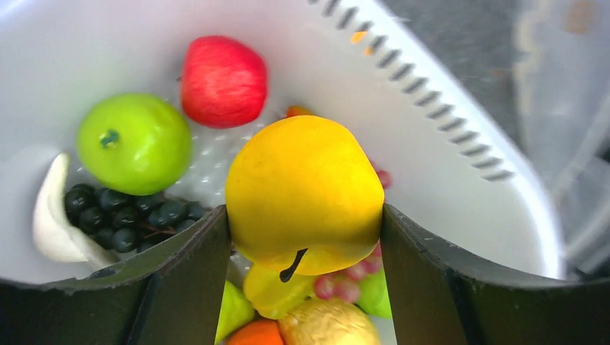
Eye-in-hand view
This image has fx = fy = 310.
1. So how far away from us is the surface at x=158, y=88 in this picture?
25.5 centimeters
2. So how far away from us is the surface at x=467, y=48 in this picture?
38.4 centimeters
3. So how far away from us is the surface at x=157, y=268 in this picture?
7.8 centimeters
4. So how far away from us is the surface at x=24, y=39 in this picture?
15.3 centimeters
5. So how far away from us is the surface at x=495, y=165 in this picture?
19.8 centimeters
